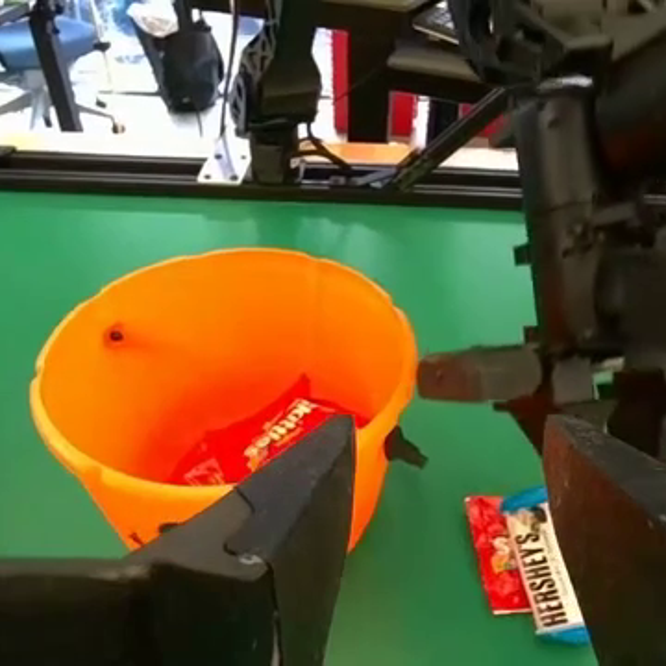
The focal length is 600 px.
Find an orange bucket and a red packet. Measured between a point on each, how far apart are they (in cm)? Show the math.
Orange bucket: pixel (167, 359), depth ≈ 32.7 cm
Red packet: pixel (507, 600), depth ≈ 33.6 cm
Offset across the image ≈ 23.2 cm
Depth offset = 33.6 - 32.7 = 0.9 cm
Total distance = √(offset across the image² + depth offset²) = √(23.2² + 0.9²) = 23.2 cm
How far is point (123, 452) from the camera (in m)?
0.32
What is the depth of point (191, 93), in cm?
303.3
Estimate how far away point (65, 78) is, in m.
2.00
